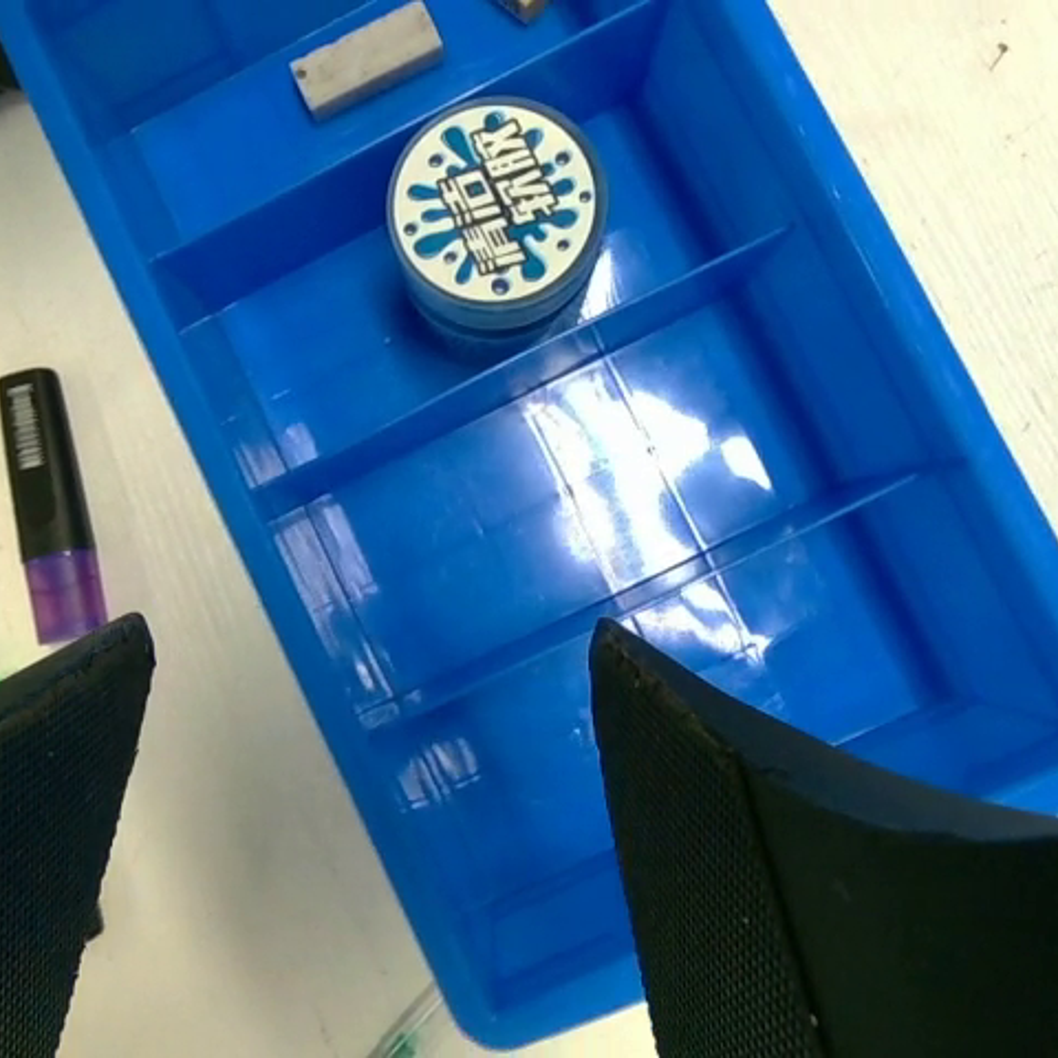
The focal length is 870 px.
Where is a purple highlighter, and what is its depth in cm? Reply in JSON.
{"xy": [42, 472], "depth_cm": 32.5}
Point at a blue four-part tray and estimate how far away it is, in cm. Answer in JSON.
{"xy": [752, 463], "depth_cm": 30.8}
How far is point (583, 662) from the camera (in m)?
0.31
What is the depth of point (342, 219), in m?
0.30
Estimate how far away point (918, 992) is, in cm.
5.8
